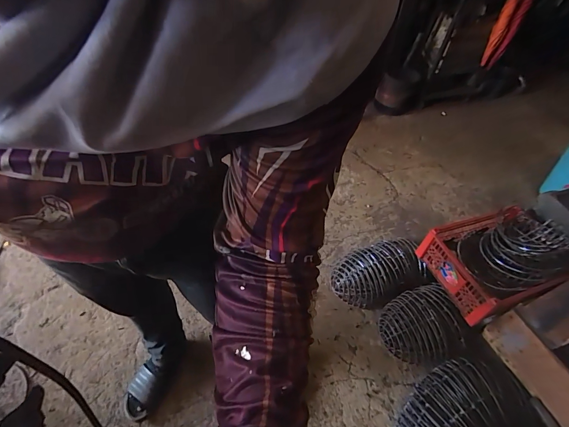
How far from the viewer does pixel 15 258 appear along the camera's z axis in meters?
1.213

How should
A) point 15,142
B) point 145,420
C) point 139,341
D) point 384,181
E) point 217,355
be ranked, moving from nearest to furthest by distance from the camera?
point 15,142
point 217,355
point 145,420
point 139,341
point 384,181

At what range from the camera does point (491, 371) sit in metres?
0.989

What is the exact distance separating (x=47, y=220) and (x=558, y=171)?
178.9cm

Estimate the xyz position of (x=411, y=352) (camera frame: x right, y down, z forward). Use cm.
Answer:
(43.2, 46.9, 105.7)

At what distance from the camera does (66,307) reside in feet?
3.730

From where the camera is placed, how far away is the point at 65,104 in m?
0.147

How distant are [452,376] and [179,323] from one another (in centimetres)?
86.6

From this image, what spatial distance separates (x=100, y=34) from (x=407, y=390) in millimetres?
1231

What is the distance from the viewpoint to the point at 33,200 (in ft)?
0.902

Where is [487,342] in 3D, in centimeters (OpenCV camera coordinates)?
(69.4, 43.8, 106.6)

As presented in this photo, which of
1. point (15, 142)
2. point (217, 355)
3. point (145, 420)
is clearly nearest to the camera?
point (15, 142)

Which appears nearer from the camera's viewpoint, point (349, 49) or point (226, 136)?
point (349, 49)

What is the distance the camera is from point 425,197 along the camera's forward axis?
5.274ft

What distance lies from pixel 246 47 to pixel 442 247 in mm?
1086

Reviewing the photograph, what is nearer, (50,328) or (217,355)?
(217,355)

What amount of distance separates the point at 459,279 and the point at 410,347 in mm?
283

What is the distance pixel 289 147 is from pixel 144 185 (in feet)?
0.544

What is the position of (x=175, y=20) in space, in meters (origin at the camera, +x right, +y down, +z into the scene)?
(-0.048, -0.086, 0.139)

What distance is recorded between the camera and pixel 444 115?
203.1 centimetres

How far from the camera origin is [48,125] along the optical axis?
6.14 inches

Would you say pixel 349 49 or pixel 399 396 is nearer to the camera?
pixel 349 49

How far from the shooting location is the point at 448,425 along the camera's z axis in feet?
2.749
